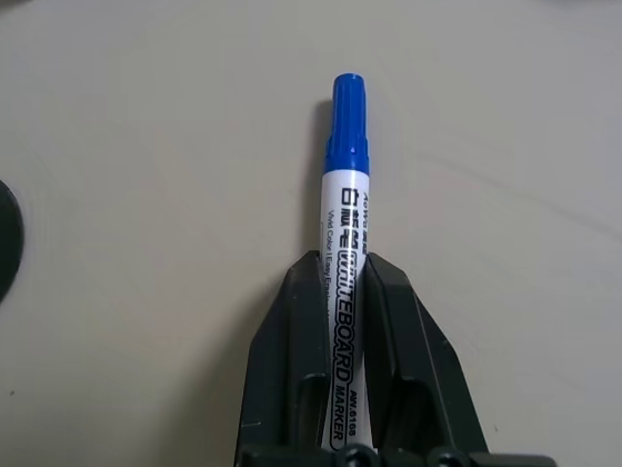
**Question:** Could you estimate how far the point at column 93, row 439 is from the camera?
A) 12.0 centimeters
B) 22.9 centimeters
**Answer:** A

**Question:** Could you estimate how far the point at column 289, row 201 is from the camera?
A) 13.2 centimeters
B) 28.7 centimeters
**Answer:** A

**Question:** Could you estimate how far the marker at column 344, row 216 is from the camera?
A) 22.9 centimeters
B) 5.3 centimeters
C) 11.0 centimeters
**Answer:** C

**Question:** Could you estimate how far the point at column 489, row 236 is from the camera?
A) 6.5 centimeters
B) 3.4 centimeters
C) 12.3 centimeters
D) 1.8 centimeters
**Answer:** C

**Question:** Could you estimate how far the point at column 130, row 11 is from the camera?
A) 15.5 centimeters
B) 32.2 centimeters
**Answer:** A

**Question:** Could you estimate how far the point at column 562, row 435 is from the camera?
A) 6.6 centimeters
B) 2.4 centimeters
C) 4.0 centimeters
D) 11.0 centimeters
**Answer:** D

